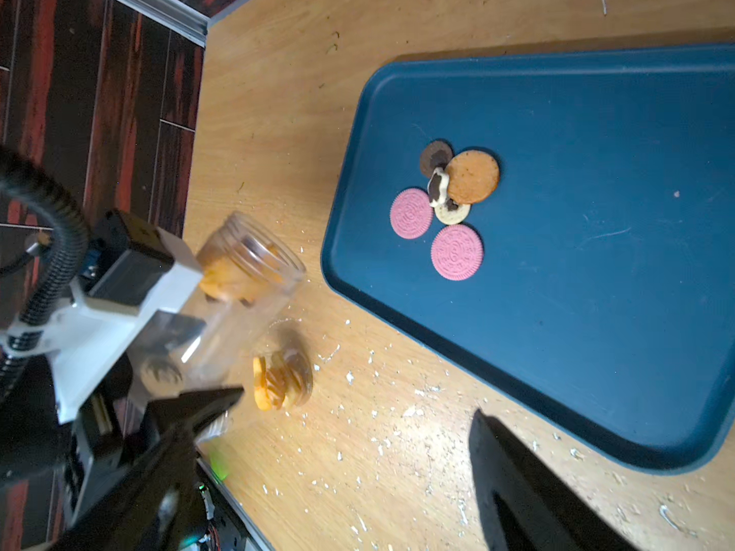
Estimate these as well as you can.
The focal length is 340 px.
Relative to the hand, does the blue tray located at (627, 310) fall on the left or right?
right
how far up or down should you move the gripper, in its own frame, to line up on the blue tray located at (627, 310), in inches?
1.5 down
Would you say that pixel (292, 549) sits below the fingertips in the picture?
yes
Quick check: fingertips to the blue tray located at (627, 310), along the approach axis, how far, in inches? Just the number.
4.2
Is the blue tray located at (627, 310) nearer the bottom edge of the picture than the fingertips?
no
